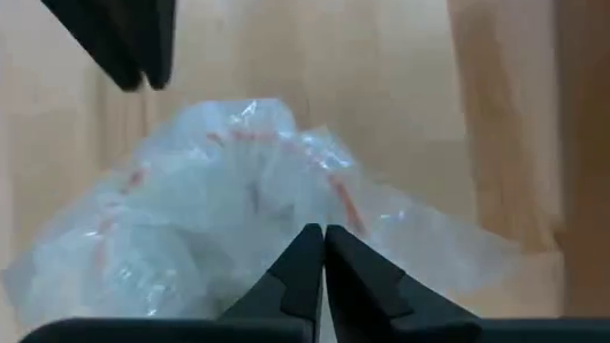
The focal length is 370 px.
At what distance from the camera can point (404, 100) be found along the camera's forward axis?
0.17 meters

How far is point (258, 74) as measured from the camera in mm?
169

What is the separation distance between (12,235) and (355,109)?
0.17m

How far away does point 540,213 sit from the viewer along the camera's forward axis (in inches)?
6.56

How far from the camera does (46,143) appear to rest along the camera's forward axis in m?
0.17

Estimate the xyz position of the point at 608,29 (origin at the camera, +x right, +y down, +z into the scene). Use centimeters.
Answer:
(13.5, -6.3, 16.9)

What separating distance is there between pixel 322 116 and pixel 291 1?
54mm

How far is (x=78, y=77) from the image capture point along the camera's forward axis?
169 mm

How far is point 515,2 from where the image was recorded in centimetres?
17.1

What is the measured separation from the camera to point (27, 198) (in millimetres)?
165

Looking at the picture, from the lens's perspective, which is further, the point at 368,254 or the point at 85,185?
the point at 85,185

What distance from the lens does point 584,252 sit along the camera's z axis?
165mm

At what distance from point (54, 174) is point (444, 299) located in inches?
6.78

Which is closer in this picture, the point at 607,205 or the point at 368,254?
the point at 368,254

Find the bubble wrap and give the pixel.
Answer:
(298, 210)

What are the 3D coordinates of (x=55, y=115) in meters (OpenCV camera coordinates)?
(-0.114, -0.025, 0.167)

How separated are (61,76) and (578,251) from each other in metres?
0.25
